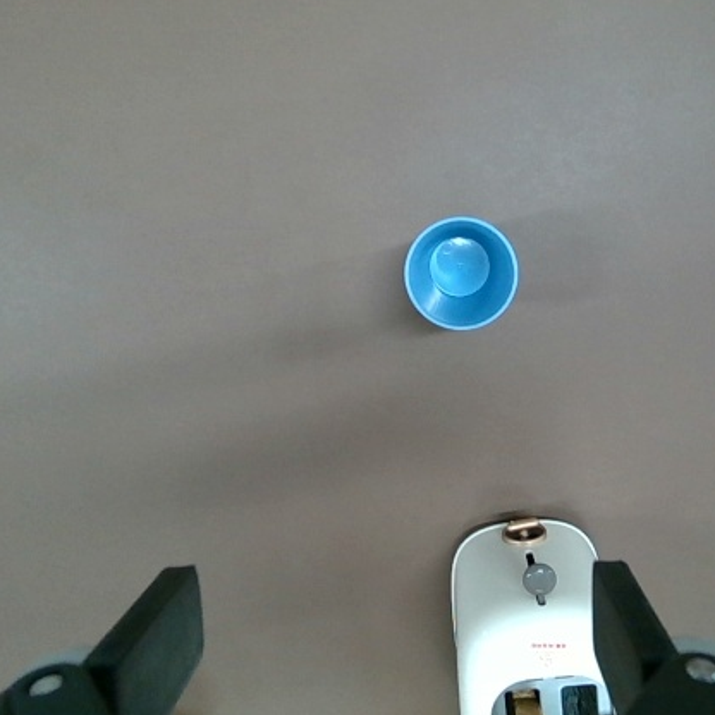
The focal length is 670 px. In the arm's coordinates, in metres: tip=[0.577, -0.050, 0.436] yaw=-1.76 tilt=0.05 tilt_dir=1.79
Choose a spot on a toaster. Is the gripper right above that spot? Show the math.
Toaster: at (526, 640)
Going straight down, the gripper lands at: (446, 333)
Error right in the image ≈ 0.062 m
Error up in the image ≈ -0.217 m
Image right, in the arm's axes = (cos(yaw), sin(yaw)) = (cos(-1.76), sin(-1.76)) = (-0.188, -0.982)
Image up, in the arm's axes = (-sin(yaw), cos(yaw)) = (0.982, -0.188)
Move = error right × image right + error up × image up = 0.062 × (-0.188, -0.982) + (-0.217) × (0.982, -0.188) = (-0.225, -0.020) m
New position = tip + move = (0.577, -0.050) + (-0.225, -0.020) = (0.352, -0.070) m
Length of the move = √((-0.225)² + (-0.020)²) = 0.226 m
Lined up (within 0.02 m)? 0.226 ≥ 0.02, so no
